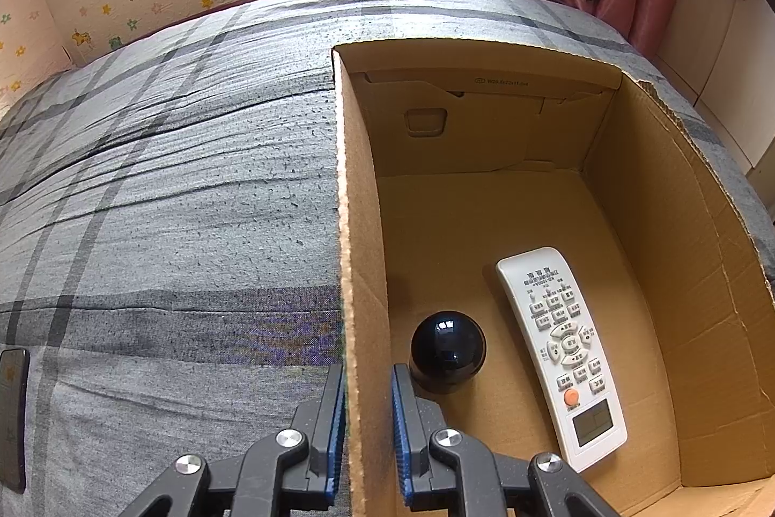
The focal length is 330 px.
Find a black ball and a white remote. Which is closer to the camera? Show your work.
Black ball: at (449, 346), depth ≈ 15.0 cm
White remote: at (545, 295), depth ≈ 17.1 cm
Depths: 15.0 < 17.1
Answer: black ball
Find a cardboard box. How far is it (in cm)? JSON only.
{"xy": [476, 154], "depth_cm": 23.5}
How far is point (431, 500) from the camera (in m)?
0.07
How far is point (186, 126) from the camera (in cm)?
33.2
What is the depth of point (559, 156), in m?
0.23
